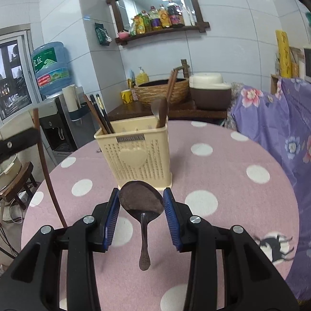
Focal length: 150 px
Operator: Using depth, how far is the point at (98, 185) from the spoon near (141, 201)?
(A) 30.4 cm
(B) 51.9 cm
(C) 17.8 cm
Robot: (A) 30.4 cm
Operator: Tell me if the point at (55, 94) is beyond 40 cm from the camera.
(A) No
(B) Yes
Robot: (B) Yes
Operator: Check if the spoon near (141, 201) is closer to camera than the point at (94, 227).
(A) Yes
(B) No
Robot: (B) No
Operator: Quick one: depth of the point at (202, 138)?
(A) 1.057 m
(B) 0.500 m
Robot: (B) 0.500 m
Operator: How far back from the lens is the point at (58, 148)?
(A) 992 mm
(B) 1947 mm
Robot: (A) 992 mm
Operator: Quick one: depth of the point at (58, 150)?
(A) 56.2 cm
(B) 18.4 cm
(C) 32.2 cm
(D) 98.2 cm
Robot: (D) 98.2 cm
